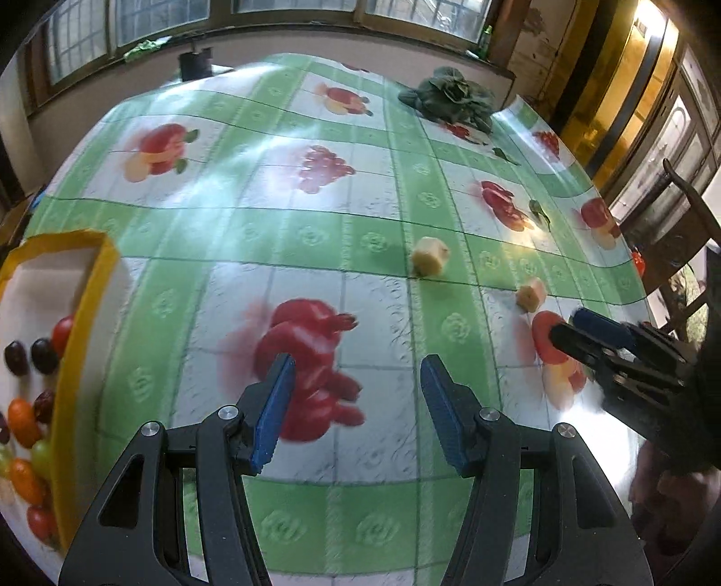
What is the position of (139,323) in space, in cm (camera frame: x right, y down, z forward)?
(-15.0, 2.0, 14.7)

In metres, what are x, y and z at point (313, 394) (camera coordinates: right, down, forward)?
(-0.024, 0.056, 0.147)

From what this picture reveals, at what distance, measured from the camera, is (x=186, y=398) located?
131 mm

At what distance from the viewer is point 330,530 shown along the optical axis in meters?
0.106

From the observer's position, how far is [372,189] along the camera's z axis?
0.252m

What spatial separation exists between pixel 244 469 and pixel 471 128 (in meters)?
0.568

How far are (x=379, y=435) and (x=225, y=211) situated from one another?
0.207 metres

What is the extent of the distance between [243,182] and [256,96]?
177mm

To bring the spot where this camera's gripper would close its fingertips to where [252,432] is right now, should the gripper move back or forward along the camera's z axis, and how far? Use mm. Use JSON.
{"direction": "back", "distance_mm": 60}

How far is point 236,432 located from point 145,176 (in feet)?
0.921

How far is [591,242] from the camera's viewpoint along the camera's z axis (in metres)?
0.294

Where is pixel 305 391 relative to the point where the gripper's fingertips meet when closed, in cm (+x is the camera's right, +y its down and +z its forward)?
(-2.9, 1.9, 1.7)

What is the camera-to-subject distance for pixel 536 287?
7.52 inches

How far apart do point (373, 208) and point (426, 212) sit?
0.051 metres

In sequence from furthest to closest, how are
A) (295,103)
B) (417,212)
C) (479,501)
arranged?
(295,103) → (417,212) → (479,501)

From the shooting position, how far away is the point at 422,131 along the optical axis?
360 mm

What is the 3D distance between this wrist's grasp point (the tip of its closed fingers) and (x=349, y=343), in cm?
3.8

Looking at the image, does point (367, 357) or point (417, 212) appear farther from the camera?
point (417, 212)

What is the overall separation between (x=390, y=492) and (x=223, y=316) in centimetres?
14.5

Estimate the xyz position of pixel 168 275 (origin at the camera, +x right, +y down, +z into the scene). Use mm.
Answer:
(-140, -14, 171)

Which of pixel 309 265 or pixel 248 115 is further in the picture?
pixel 248 115

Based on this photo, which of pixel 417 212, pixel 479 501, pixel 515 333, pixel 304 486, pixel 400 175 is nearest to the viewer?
pixel 479 501

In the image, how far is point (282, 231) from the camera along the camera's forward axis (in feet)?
0.679

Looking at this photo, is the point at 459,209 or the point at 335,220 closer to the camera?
the point at 335,220

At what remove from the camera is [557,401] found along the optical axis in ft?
0.538

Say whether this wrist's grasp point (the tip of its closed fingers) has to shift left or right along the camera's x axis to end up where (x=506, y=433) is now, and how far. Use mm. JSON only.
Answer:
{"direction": "right", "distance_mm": 44}

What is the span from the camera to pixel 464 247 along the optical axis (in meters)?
0.231
